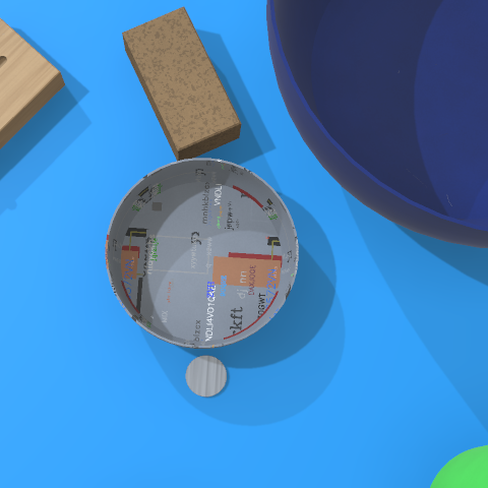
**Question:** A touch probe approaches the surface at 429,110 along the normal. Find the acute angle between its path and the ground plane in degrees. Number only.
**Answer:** 90

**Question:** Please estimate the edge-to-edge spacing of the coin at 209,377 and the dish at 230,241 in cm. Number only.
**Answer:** 0.6

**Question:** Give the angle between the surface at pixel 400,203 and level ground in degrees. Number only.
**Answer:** 90

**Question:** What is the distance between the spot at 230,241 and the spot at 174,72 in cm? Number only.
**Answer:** 8.6

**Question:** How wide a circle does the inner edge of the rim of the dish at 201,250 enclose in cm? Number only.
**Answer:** 8.8

